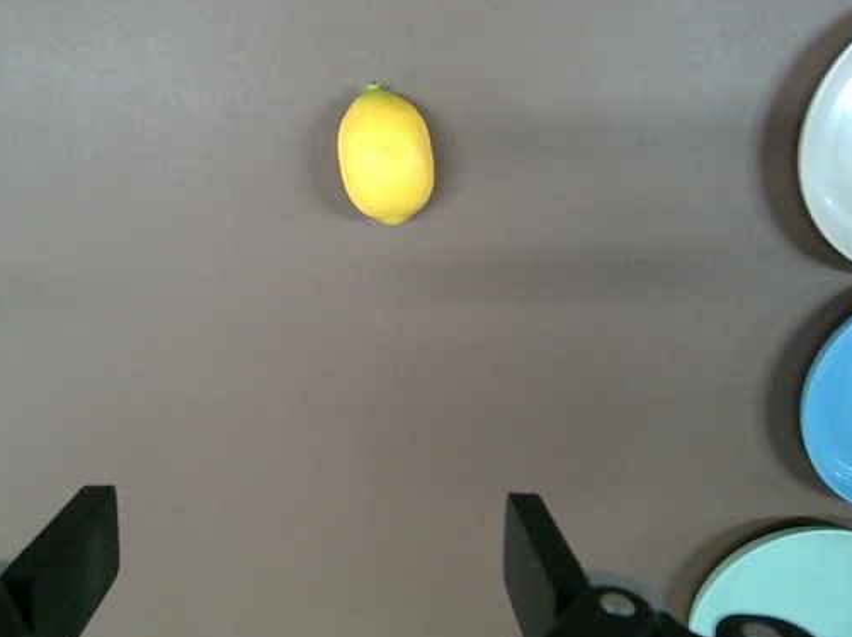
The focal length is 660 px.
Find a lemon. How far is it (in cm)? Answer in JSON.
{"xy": [385, 145], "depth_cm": 41.2}
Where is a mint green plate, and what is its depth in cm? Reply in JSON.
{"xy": [818, 578], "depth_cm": 55.0}
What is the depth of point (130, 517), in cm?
55.2
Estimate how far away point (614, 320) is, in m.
0.50
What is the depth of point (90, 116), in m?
0.47
